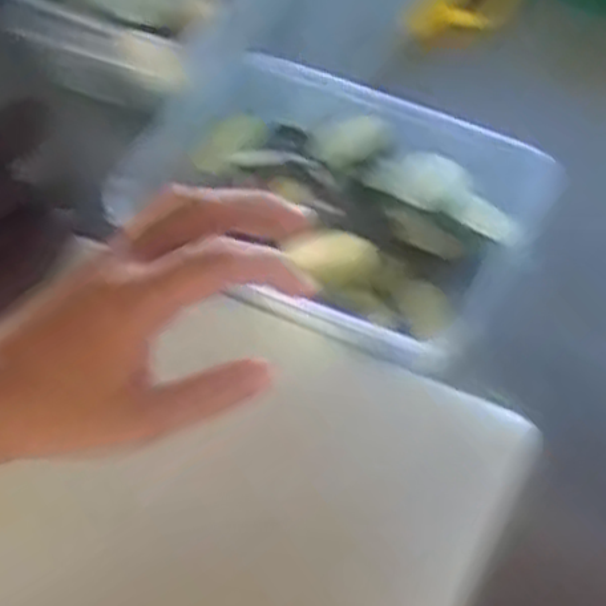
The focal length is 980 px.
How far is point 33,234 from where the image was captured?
0.583 meters

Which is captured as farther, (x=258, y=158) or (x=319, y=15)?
(x=319, y=15)

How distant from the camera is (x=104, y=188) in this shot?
54.8cm

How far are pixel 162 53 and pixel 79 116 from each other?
0.218 feet

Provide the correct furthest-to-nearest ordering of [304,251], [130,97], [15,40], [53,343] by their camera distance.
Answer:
[130,97], [15,40], [304,251], [53,343]

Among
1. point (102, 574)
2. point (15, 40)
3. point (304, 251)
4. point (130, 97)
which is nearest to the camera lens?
point (102, 574)

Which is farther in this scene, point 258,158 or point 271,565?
point 258,158

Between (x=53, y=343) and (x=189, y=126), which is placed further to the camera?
(x=189, y=126)

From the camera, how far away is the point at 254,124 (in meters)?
0.610

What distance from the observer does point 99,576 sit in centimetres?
48.4

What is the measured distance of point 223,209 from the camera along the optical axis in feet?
1.260

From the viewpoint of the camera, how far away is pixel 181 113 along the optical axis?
59.2 cm

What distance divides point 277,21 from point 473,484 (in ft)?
1.173

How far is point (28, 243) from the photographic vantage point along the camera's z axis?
583 mm

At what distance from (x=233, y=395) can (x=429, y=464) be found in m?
0.147

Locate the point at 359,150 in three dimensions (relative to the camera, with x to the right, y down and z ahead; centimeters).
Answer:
(3.4, -9.0, 57.9)

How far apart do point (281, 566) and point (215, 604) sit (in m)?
0.037

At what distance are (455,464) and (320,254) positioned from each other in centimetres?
14.2

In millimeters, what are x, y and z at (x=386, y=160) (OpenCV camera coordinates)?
(50, -85, 580)

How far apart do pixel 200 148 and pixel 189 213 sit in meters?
0.241

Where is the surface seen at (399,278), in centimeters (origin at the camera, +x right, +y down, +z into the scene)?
(5.7, -1.4, 57.0)

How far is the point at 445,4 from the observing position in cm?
66.8

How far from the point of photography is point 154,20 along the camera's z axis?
2.004 ft
